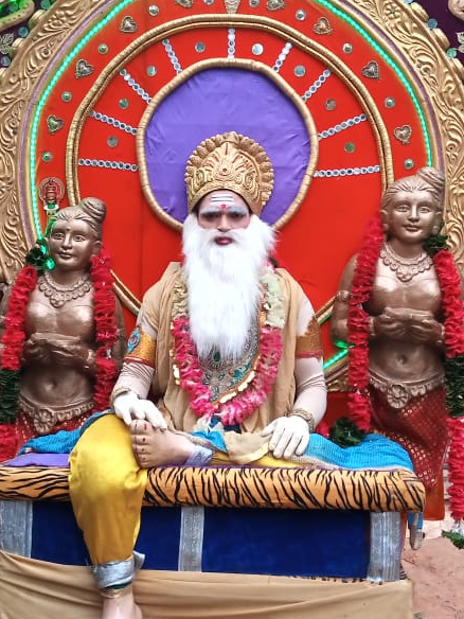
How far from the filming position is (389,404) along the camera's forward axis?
9.82 feet

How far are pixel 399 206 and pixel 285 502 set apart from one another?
1.19 meters

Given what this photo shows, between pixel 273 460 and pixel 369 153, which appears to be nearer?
pixel 273 460

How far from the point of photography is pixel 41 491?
2.44 meters

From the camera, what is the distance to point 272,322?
9.29 feet

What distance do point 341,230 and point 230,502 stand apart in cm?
127

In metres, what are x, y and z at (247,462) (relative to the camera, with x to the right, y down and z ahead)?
(0.05, 0.47, 2.51)

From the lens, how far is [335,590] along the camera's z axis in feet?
7.82

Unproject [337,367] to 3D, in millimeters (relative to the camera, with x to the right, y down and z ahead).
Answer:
(399, 217, 3071)

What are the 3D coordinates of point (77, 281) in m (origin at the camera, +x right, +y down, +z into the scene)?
(-0.57, -0.11, 3.04)

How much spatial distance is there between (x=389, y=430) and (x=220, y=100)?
4.72 feet

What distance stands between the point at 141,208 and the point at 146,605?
150 centimetres

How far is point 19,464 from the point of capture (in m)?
2.54

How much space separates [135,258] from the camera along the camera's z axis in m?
3.22

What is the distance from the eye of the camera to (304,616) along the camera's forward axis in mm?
2390

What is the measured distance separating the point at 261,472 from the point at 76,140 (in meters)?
1.55

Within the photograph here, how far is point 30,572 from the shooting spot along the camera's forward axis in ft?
8.14

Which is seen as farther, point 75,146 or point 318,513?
point 75,146

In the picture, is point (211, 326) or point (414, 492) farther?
point (211, 326)

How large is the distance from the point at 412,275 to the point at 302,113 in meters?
0.79

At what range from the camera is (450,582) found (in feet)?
16.1
